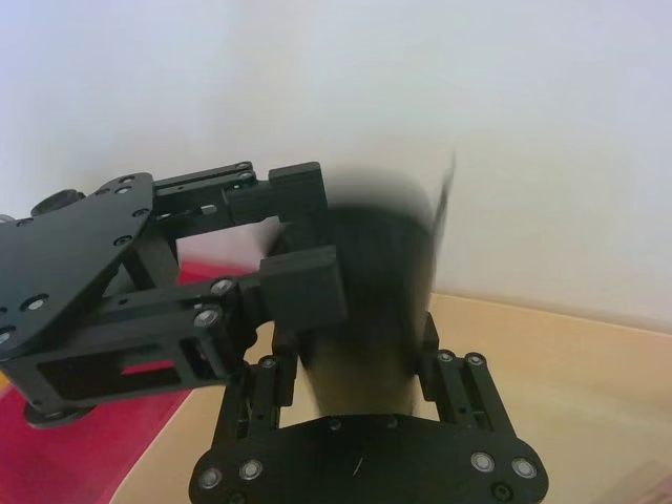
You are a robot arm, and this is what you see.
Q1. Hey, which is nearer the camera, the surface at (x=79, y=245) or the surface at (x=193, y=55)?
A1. The surface at (x=79, y=245)

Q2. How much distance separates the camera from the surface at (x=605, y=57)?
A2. 17.9 cm

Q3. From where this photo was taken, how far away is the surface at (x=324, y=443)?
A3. 10.8 cm

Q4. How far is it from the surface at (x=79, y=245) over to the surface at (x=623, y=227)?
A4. 25.2 cm

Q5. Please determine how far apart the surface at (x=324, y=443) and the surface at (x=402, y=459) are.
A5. 2.1 cm

